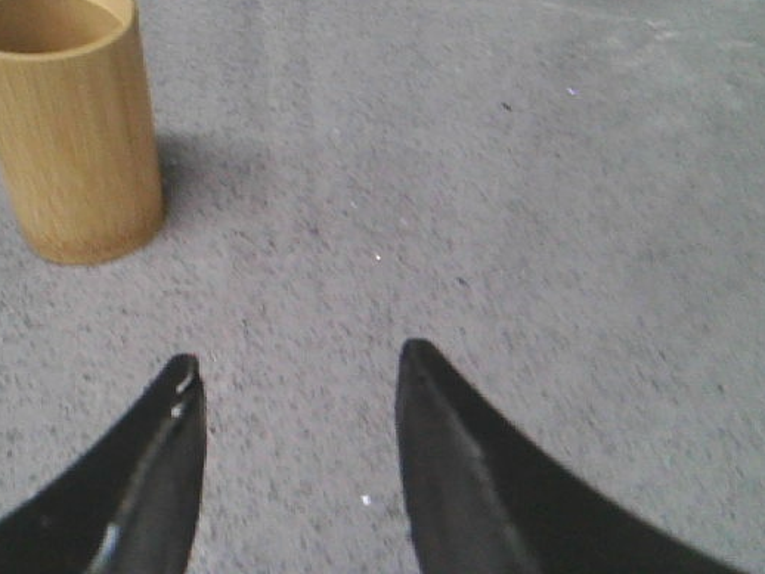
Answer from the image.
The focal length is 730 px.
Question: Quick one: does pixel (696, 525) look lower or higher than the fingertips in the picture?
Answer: Lower.

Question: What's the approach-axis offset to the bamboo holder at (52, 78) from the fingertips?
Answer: Approximately 0.196 m.

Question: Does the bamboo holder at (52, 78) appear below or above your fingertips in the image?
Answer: Above.

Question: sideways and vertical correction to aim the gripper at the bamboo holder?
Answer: 0.103 m left, then 0.014 m up.

